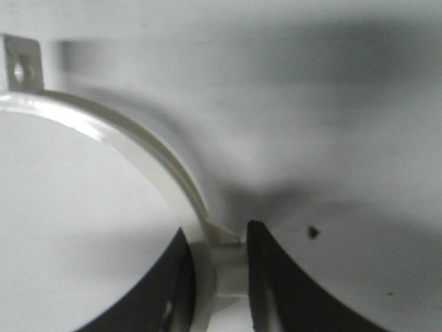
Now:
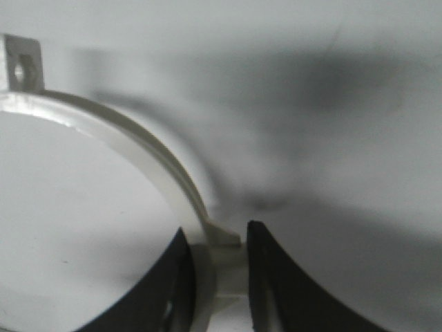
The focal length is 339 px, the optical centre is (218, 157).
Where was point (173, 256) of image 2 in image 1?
on the gripper
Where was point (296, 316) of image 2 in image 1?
on the gripper
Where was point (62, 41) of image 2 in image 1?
out of view
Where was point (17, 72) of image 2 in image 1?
moved
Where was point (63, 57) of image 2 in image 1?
out of view
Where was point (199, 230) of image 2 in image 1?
moved
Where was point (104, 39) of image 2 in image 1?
out of view
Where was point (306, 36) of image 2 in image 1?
out of view
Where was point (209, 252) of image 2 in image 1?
moved
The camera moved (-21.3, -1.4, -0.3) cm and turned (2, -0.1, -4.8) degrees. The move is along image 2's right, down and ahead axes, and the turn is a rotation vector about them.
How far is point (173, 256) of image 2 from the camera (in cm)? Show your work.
Match in image 1: it moves with the camera, so can't triangulate
Depth by eye ≈ 9.1 cm
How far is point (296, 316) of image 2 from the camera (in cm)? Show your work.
Match in image 1: it moves with the camera, so can't triangulate
Depth by eye ≈ 6.5 cm
